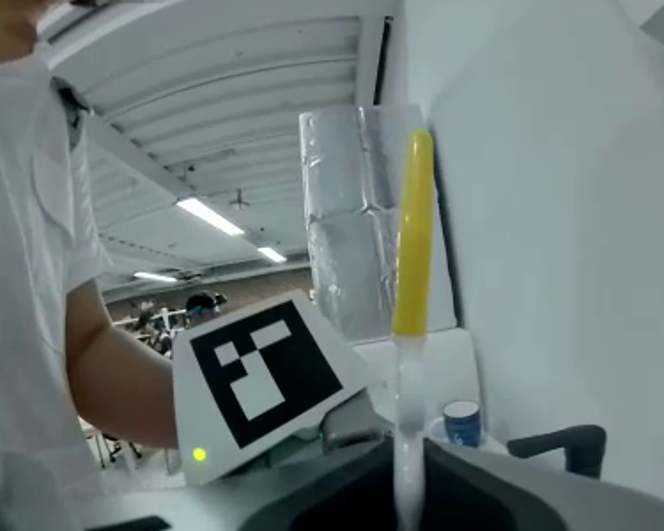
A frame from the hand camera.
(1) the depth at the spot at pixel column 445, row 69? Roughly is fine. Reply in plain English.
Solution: The distance from the camera to the spot at pixel column 445, row 69 comes out to 614mm.
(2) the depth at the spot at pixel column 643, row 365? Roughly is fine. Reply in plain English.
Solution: The distance from the camera to the spot at pixel column 643, row 365 comes out to 144mm.
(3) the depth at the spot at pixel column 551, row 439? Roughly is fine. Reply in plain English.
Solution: The distance from the camera to the spot at pixel column 551, row 439 comes out to 157mm.
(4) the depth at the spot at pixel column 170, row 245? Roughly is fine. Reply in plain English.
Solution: The distance from the camera to the spot at pixel column 170, row 245 comes out to 4635mm.
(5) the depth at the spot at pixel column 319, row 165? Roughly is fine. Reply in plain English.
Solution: The distance from the camera to the spot at pixel column 319, row 165 comes out to 748mm.
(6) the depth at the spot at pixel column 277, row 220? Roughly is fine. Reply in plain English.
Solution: The distance from the camera to the spot at pixel column 277, row 220 comes out to 4362mm.
